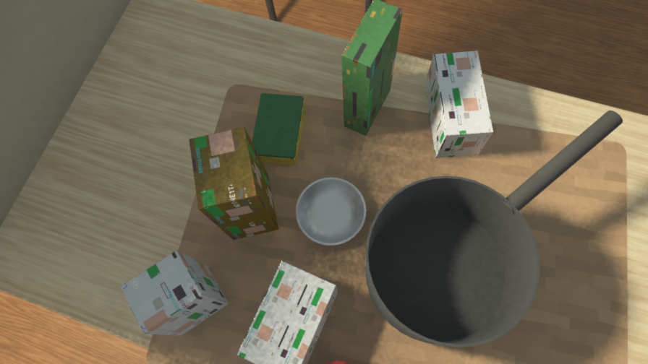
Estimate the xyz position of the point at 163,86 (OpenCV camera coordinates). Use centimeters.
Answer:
(-26.8, -16.0, 77.2)

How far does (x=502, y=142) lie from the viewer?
0.71m

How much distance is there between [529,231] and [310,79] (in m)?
0.41

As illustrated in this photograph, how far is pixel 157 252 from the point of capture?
67.9 cm

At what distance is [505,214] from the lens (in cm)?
58.1

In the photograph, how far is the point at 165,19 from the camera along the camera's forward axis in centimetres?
81.8

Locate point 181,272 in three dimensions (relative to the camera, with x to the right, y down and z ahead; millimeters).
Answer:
(-167, 106, 540)

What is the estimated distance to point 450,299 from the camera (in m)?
0.63

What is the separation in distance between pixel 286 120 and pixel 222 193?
21.5 centimetres

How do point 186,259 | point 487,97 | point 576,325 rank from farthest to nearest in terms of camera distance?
point 487,97, point 576,325, point 186,259

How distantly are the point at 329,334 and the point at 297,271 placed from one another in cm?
11.4

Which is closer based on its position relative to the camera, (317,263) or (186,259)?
(186,259)

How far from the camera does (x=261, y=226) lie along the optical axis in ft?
2.11

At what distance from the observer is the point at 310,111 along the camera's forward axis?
2.432ft

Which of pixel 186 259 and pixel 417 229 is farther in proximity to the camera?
pixel 417 229

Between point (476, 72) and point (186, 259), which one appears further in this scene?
point (476, 72)

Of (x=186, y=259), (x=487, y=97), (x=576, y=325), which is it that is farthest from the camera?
(x=487, y=97)

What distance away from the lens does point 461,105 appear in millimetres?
639

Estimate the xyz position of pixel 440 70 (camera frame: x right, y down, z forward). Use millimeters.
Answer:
(165, -159, 659)

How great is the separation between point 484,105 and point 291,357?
41.7 centimetres

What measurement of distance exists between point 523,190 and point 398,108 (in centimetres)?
25.0

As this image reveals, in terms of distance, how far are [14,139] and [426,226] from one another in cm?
61.8

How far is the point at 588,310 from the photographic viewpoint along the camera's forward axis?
0.62 m
